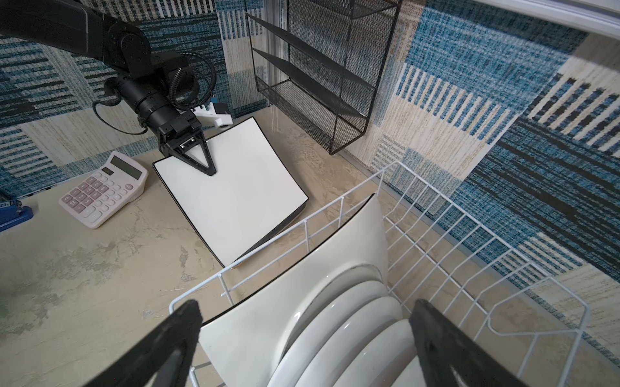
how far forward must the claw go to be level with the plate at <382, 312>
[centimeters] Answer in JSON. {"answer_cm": 8.5}
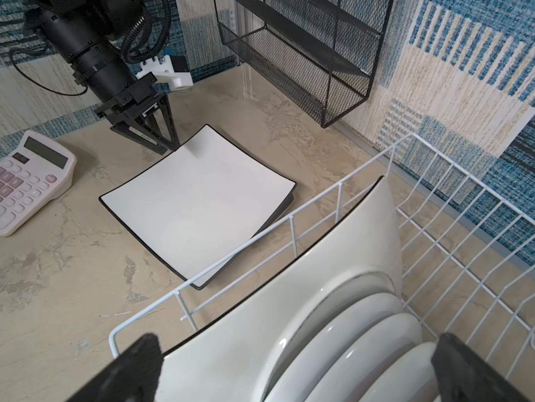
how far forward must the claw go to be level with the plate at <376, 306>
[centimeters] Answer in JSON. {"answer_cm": 9.9}
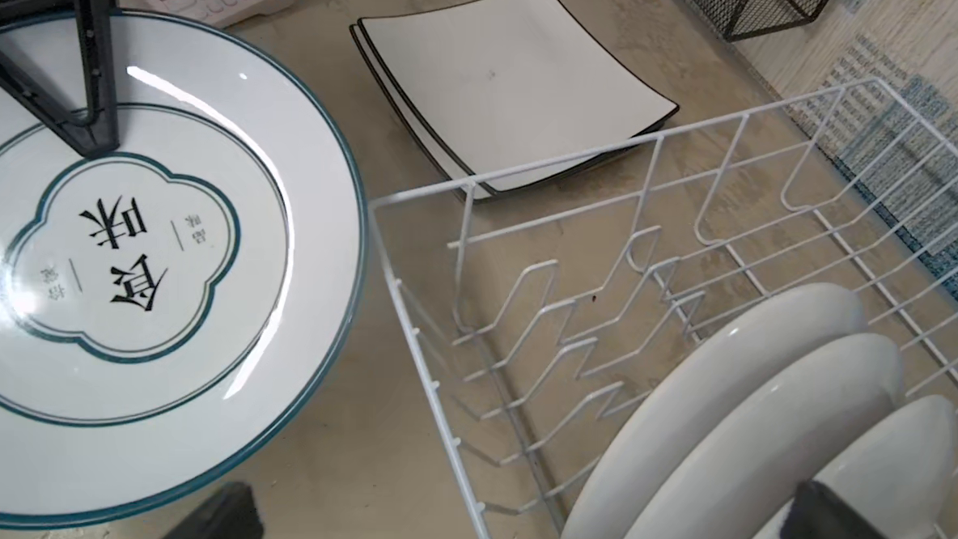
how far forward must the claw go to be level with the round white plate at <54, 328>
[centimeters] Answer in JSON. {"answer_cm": 12.0}
